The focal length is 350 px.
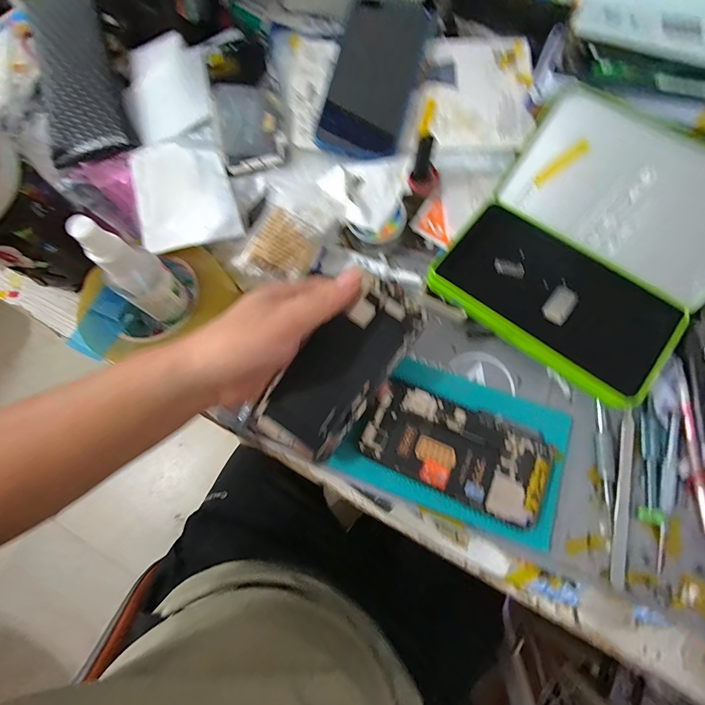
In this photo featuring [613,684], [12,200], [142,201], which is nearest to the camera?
[12,200]

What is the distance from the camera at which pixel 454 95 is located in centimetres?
34.4

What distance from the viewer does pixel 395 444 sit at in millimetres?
285

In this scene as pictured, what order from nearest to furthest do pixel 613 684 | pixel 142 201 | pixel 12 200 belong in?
pixel 12 200 → pixel 142 201 → pixel 613 684

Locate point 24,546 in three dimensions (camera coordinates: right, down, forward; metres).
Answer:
(-0.814, 0.482, 0.872)

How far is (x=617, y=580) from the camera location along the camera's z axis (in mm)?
258

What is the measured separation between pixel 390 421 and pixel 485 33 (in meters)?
0.402

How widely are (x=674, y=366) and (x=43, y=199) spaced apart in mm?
539

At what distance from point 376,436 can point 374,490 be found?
0.142ft

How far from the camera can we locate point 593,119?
0.947 ft

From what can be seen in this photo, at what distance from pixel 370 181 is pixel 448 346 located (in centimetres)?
16.9

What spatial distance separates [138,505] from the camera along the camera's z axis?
993 millimetres

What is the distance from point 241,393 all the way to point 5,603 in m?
1.137

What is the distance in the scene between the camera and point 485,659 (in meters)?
0.461

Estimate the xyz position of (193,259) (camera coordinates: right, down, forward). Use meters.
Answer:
(-0.137, -0.080, 0.302)

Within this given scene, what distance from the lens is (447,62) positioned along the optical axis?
13.81 inches

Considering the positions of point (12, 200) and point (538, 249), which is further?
point (538, 249)

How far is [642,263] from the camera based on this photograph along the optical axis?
0.975 feet

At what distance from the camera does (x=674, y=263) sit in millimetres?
287

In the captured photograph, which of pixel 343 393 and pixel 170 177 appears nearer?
pixel 343 393

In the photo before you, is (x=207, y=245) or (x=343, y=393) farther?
(x=207, y=245)

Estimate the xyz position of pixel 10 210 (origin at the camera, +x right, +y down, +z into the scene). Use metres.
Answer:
(-0.253, -0.105, 0.260)

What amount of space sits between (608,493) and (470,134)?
1.113ft
